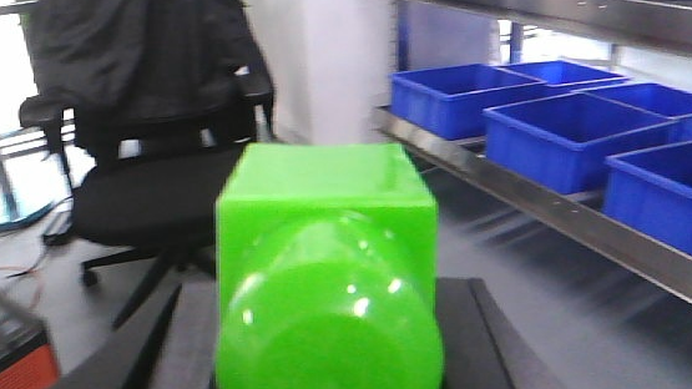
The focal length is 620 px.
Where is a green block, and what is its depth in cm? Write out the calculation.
Pixel: (326, 236)
Edges: (220, 308), (434, 308)
Apparent size = 434 - 220 = 214 px
Physical size ≈ 2.9 cm
Depth = focal length · physical size / apparent size = 620 · 2.9 / 214 = 8.4 cm
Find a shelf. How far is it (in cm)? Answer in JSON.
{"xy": [528, 201], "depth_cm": 173.9}
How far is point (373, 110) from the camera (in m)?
2.422
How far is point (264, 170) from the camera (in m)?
0.104
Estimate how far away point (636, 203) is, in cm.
144.8
